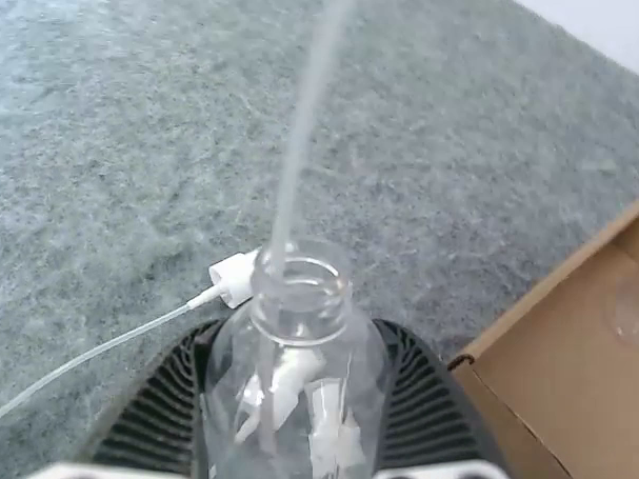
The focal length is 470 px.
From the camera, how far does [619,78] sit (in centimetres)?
37.9

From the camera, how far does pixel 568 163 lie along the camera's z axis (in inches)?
12.65

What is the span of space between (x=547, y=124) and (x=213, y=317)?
26.8 cm

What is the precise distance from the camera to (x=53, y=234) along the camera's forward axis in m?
0.252

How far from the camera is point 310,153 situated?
301mm

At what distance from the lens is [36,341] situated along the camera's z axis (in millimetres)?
222

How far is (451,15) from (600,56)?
0.419 ft

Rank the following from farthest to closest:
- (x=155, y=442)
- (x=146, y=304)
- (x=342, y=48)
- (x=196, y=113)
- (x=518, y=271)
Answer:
(x=342, y=48) → (x=196, y=113) → (x=518, y=271) → (x=146, y=304) → (x=155, y=442)

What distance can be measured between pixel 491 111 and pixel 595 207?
9.7 cm

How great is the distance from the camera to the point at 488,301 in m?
0.257

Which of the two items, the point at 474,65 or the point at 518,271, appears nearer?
the point at 518,271

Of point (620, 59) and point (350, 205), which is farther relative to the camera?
point (620, 59)

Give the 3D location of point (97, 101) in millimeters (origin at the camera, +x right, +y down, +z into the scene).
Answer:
(-141, -88, 305)

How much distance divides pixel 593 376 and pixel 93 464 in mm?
243

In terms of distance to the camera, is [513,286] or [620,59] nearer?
[513,286]

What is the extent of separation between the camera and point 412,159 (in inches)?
12.12

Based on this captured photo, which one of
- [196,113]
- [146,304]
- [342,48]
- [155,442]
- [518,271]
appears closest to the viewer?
[155,442]

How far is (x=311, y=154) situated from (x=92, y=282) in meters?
0.146

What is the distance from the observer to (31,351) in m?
0.220

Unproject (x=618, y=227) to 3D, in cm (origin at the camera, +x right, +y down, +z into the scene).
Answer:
(14.2, -0.5, 22.5)

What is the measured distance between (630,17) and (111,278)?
0.415 meters

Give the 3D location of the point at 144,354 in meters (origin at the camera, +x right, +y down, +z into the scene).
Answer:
(-0.082, 0.054, 0.224)

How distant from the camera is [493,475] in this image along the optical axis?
0.244ft
